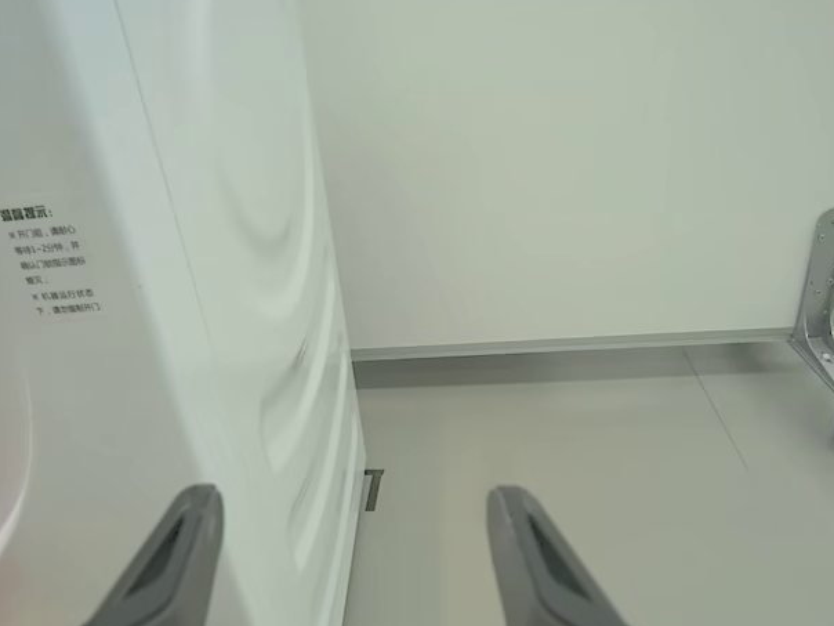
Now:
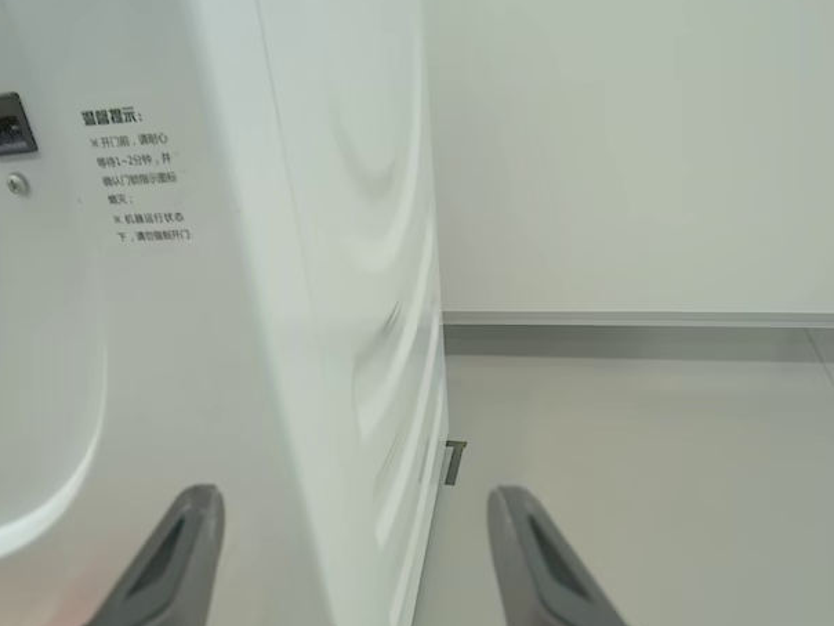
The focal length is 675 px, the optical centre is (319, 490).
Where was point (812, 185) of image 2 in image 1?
[668, 221]
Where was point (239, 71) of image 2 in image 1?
[134, 171]
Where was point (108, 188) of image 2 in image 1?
[25, 271]
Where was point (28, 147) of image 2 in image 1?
out of view
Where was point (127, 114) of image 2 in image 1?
[39, 211]
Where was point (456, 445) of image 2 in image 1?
[373, 473]
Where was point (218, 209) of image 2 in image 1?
[123, 286]
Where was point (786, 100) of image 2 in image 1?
[638, 148]
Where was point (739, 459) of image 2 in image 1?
[628, 468]
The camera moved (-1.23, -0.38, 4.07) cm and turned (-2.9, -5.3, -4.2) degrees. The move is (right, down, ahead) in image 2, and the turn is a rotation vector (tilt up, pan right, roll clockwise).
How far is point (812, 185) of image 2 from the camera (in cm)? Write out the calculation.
In image 1: (668, 221)
Lens distortion: too large to triangulate
Estimated depth ≈ 68.8 cm
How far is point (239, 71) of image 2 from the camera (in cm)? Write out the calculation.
In image 1: (134, 171)
Lens distortion: small
With the camera's turn undone = (134, 171) rotated by (2.9, 5.3, 4.2) degrees = (221, 124)
Shift in y = 124 − 71 = 53 px
Pixels from centre = 124 − 490 = -366 px
Depth = (focal length × move down − pixels from centre × move ahead) ÷ shift = (675 × (-0.38) − (-366) × 4.07) ÷ 53 = (-256.5 − (-1489.62)) ÷ 53 = 1233.12 ÷ 53 = 23.3 cm
